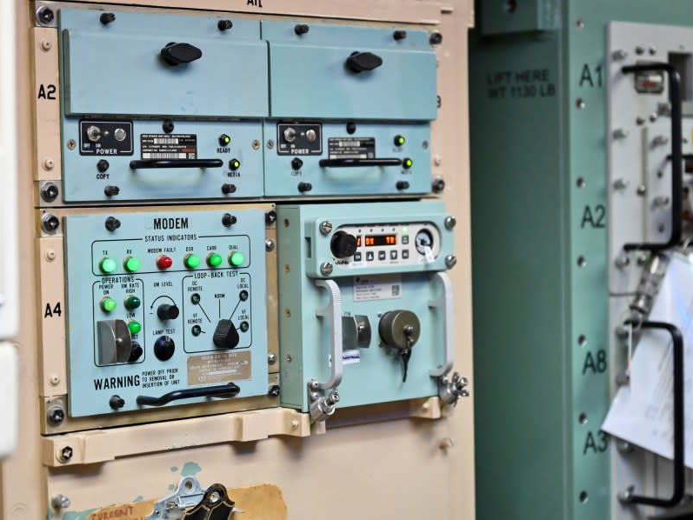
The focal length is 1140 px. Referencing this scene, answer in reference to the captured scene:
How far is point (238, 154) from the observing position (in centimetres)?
269

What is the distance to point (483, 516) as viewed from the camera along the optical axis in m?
3.75

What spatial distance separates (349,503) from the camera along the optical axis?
2897 mm

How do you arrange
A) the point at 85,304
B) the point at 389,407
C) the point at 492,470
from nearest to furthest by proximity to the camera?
the point at 85,304 < the point at 389,407 < the point at 492,470

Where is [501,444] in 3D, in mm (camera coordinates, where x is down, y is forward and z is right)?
(598, 3667, 501)

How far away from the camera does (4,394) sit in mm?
1365

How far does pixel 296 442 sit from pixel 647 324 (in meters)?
1.19

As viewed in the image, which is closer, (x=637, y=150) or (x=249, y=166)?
(x=249, y=166)

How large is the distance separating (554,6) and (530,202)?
0.59 m

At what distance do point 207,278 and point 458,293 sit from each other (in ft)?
2.48

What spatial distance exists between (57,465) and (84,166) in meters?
0.65

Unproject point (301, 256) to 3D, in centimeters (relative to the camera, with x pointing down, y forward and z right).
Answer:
(-1, 270, -11)

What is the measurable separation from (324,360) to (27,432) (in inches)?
27.6

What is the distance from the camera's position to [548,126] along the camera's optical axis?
3428 millimetres

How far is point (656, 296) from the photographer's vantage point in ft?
11.2

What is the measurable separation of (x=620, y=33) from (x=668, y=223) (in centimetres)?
60

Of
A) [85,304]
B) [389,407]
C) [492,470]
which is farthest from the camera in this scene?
[492,470]

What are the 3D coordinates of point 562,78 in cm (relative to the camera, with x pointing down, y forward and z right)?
(-54, 336, 64)

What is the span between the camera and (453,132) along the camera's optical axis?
3.06 metres

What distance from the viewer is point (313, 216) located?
271cm

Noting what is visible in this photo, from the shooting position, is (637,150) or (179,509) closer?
(179,509)

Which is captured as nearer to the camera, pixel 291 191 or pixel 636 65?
pixel 291 191

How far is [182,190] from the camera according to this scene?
8.57 ft
